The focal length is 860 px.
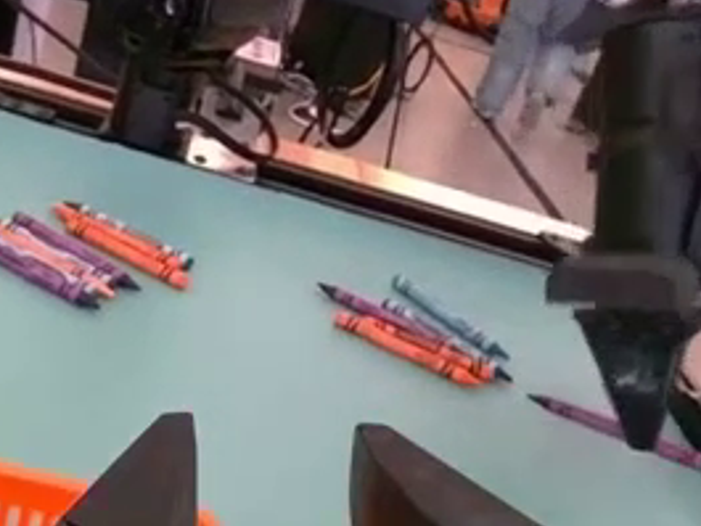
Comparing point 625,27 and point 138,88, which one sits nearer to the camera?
point 625,27

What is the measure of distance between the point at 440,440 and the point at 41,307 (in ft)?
0.702

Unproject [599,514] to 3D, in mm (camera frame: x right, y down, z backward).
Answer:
(119, 124, -439)

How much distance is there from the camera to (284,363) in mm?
454

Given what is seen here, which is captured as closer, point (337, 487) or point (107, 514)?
point (107, 514)

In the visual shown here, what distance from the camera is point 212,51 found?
59.4 centimetres

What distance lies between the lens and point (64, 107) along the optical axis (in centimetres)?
60.7

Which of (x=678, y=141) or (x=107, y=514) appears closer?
(x=107, y=514)

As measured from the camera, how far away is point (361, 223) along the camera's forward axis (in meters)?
0.642

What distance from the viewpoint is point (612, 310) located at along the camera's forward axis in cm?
41.7

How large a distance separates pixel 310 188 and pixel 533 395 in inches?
9.41

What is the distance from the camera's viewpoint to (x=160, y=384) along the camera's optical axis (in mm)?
400

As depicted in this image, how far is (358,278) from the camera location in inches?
22.21

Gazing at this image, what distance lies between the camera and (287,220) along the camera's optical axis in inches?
23.60

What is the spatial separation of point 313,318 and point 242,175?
6.80 inches

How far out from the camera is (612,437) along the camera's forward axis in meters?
0.506

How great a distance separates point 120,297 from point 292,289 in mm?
114

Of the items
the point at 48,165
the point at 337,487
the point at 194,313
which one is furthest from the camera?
the point at 48,165

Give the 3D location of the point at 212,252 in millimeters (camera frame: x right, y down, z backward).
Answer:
(-86, -6, -527)

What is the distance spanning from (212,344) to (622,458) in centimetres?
23.2

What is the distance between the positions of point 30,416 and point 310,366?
161 mm

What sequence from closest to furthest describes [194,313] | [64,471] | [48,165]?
[64,471]
[194,313]
[48,165]

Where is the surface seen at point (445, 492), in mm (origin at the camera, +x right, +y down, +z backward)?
(9, 22, -83)
